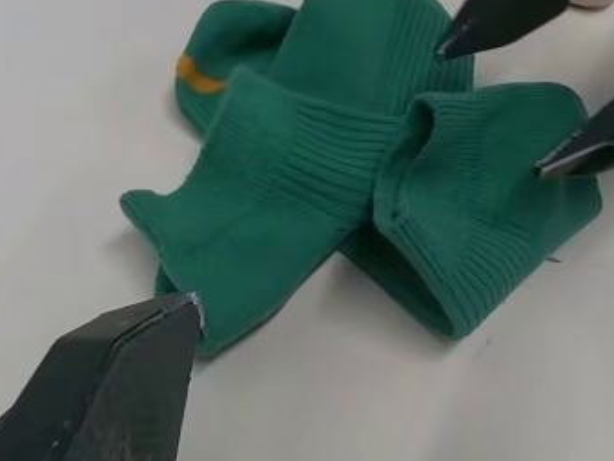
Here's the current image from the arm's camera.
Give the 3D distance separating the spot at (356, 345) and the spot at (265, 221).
4.4 cm
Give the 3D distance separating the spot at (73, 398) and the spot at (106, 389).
0.4 cm
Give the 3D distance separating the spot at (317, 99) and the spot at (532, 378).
10.6 cm
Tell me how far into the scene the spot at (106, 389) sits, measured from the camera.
7.2 cm
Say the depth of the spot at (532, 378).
20.1 cm
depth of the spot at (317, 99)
22.3 cm
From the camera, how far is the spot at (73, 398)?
6.9 cm
